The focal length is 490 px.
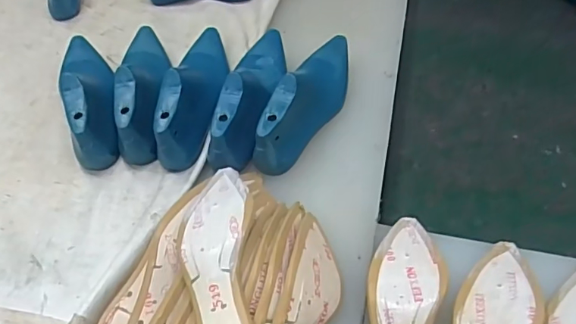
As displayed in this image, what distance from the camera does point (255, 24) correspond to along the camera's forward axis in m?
0.819

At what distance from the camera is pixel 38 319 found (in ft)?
1.644

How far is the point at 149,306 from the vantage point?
48.1cm

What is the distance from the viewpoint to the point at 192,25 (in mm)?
842

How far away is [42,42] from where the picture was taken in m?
0.828

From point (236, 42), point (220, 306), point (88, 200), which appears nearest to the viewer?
point (220, 306)

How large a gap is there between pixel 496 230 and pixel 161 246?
0.409 metres

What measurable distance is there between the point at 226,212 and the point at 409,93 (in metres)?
0.423

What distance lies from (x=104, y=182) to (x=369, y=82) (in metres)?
0.394

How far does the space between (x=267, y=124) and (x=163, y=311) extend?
239 millimetres

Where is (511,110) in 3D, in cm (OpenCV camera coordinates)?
(34.4, -7.9, 75.5)

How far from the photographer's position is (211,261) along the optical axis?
0.450m

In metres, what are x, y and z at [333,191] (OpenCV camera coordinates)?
(0.056, 0.037, 0.603)

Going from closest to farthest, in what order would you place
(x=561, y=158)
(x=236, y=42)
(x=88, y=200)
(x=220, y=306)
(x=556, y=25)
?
(x=220, y=306)
(x=88, y=200)
(x=561, y=158)
(x=236, y=42)
(x=556, y=25)

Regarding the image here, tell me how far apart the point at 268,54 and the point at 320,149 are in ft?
0.576

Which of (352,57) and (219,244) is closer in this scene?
(219,244)

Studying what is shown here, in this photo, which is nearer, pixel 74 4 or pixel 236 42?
pixel 236 42

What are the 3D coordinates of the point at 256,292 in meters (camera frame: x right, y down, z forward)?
(-0.029, 0.119, 0.446)

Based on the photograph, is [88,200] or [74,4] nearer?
[88,200]

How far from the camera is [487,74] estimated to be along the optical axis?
0.814 meters

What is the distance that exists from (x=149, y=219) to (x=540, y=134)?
560 millimetres

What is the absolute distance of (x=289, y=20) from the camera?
823mm

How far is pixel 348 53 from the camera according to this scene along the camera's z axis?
743 millimetres
